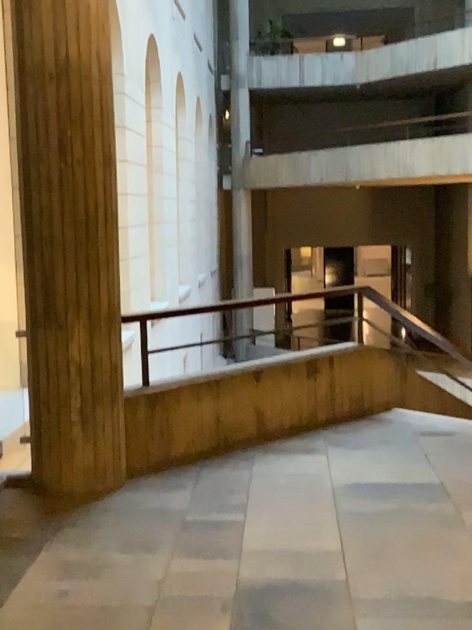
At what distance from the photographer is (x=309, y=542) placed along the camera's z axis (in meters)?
4.31

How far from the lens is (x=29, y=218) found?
4.93 metres

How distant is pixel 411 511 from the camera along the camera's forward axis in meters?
4.71

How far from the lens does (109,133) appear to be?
4.95 m

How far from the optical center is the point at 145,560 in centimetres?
412

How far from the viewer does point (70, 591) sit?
3.78 metres

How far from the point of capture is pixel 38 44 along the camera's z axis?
4889 mm
